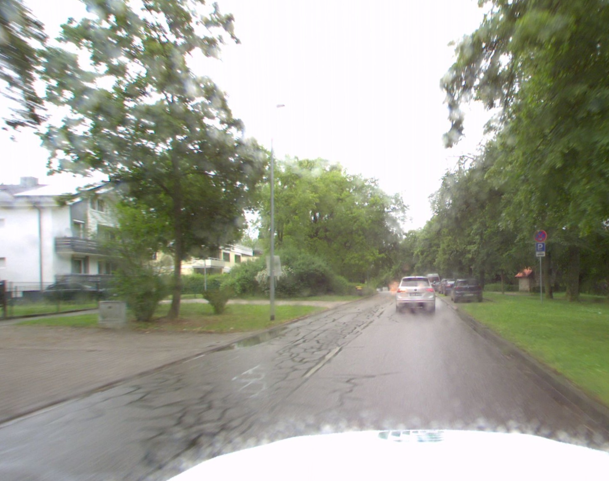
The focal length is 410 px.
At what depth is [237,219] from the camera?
17858mm

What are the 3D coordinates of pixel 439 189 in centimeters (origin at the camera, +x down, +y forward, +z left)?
(-340, 2650, -911)

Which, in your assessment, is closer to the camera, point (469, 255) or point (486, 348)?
point (486, 348)

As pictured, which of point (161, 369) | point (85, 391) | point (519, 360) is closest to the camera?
point (519, 360)

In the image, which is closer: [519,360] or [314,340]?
[519,360]

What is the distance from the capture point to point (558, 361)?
5411mm

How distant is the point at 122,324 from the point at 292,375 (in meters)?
9.90

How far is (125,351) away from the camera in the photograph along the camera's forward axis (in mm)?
10662

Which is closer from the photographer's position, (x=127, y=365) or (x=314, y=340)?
(x=127, y=365)

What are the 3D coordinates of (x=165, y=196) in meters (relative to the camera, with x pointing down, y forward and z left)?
(-1.60, 17.63, 4.98)

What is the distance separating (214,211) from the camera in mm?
16730

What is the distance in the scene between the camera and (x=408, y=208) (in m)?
47.5

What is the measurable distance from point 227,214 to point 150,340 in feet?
18.0

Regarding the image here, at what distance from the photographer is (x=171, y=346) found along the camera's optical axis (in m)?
11.5

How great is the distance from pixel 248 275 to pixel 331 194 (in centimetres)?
1492

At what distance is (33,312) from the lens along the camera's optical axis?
19.9m

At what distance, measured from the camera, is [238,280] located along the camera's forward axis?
34.5 m

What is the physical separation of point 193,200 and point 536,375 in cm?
1520

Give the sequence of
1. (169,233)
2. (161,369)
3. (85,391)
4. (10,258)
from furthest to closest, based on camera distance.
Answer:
(10,258)
(169,233)
(161,369)
(85,391)

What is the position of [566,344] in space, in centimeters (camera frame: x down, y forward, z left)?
(197, 693, -507)

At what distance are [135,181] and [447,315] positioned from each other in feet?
40.1

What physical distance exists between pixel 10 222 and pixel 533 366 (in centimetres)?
3830

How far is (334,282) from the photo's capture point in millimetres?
38416
